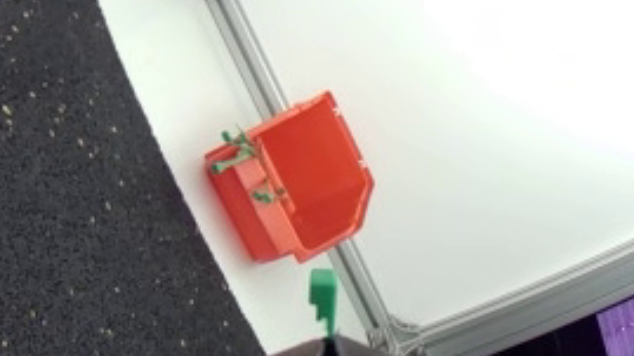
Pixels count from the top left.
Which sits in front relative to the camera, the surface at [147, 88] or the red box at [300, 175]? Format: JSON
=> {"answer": "surface at [147, 88]"}
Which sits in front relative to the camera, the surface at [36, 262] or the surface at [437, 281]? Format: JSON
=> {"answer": "surface at [36, 262]"}
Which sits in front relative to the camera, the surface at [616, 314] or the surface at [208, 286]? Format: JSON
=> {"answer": "surface at [208, 286]"}
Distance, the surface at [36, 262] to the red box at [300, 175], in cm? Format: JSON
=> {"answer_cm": 48.1}
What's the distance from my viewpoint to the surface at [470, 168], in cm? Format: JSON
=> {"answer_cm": 80.7}
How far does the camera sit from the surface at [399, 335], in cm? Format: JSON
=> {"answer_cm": 84.8}
